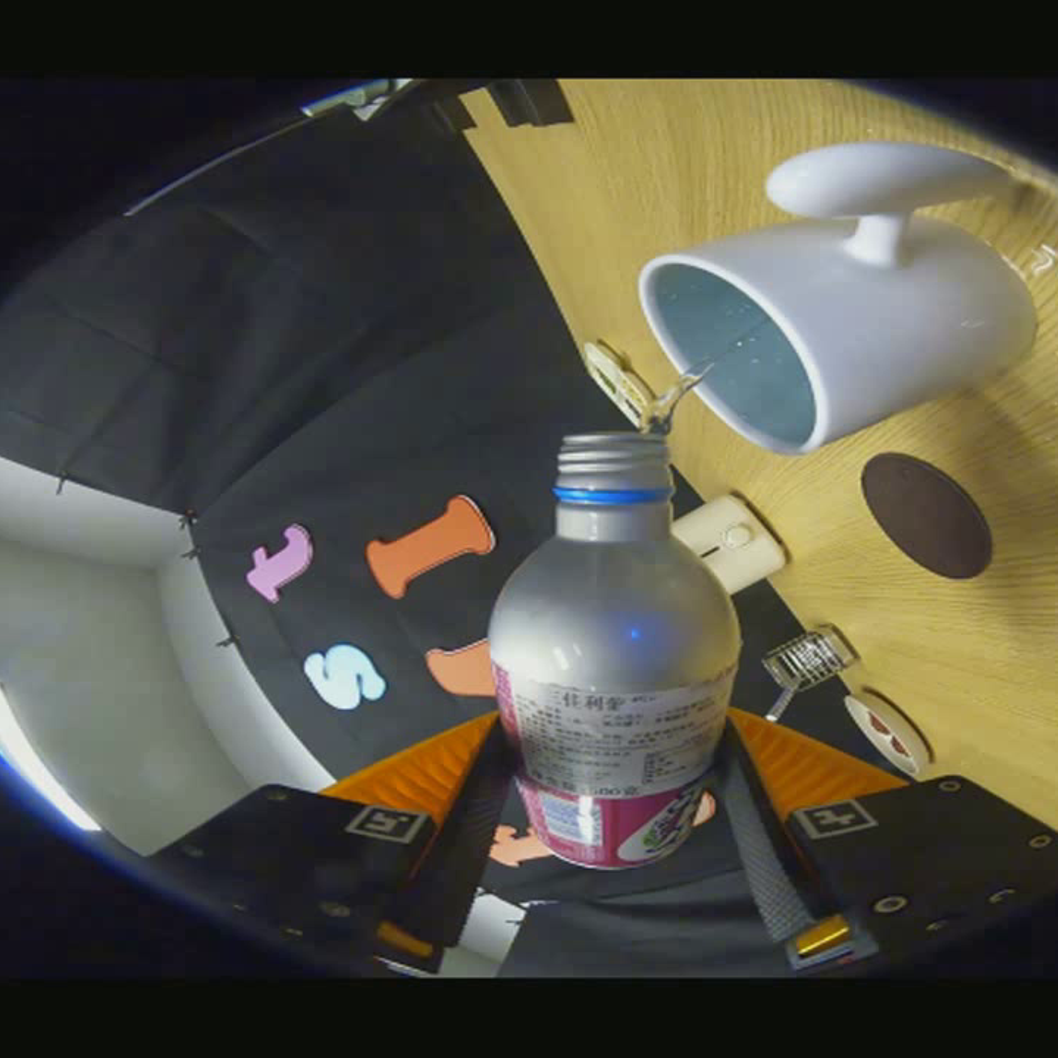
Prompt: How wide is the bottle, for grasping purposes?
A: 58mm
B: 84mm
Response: A

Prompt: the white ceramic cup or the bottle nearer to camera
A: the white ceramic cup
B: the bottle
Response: A

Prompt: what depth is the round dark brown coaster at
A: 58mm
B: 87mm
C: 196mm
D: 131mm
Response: C

